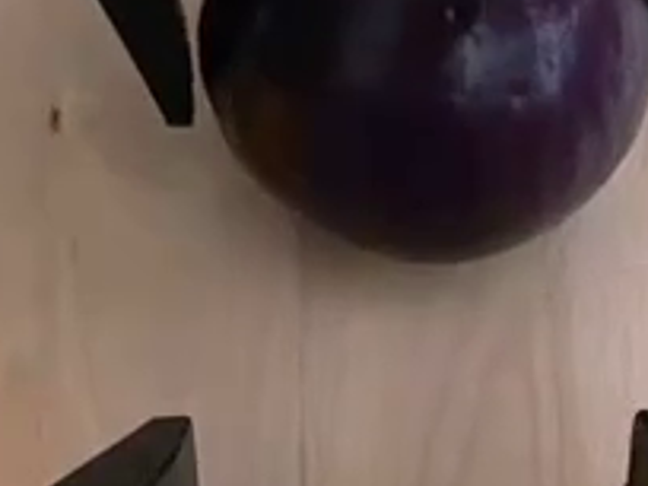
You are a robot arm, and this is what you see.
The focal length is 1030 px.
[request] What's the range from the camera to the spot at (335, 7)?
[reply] 13.8 cm.
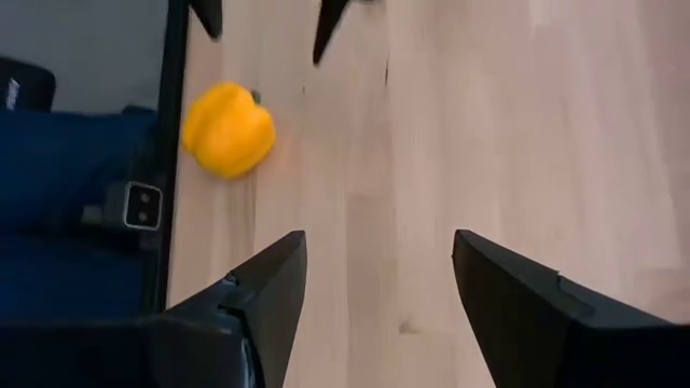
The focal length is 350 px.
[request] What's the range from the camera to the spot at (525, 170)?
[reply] 32.5 cm.
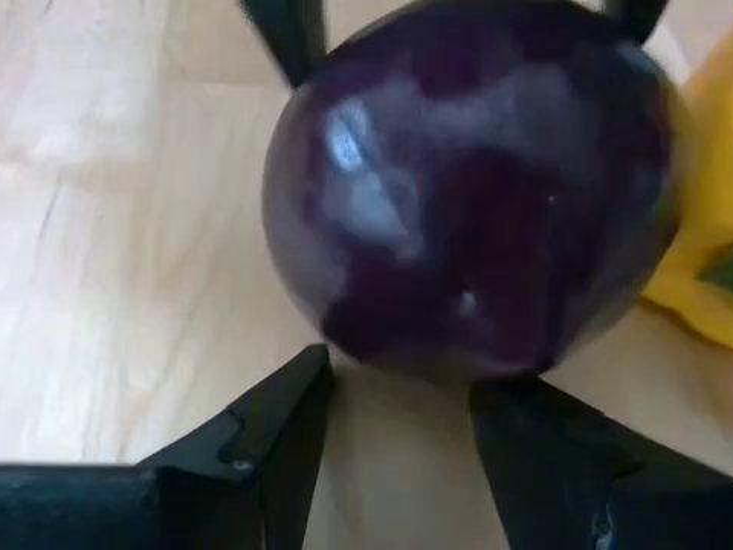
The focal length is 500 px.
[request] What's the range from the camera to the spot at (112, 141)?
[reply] 13.1 cm.
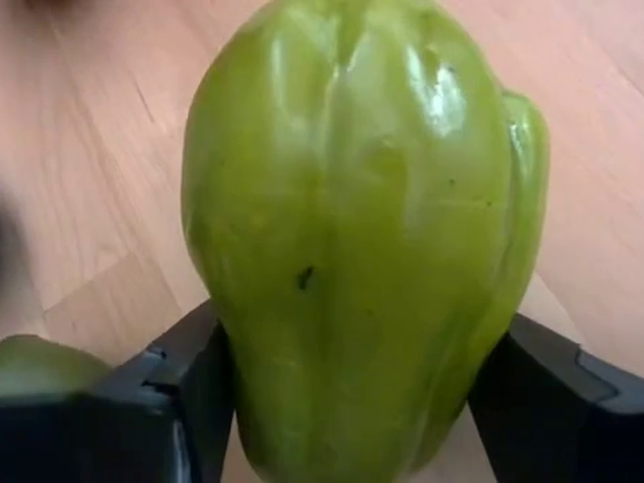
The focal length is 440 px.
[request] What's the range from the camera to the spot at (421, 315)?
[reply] 7.9 cm.
